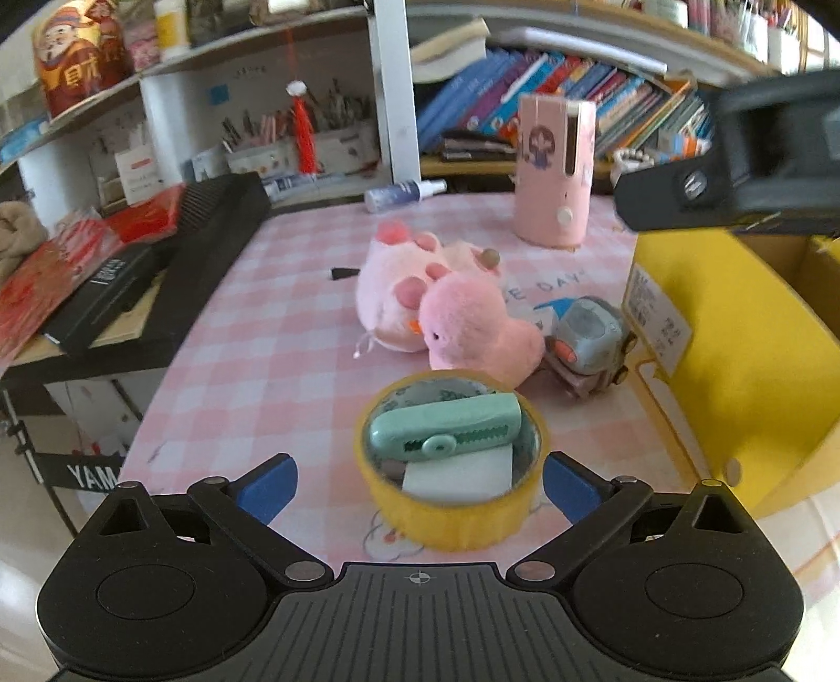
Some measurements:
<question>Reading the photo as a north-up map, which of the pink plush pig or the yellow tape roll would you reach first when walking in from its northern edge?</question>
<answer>the pink plush pig</answer>
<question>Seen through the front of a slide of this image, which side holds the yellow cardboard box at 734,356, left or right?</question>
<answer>right</answer>
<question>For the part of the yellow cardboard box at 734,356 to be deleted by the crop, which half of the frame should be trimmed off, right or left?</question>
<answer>right</answer>
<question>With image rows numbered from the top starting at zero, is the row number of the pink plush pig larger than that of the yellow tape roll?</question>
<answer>no</answer>
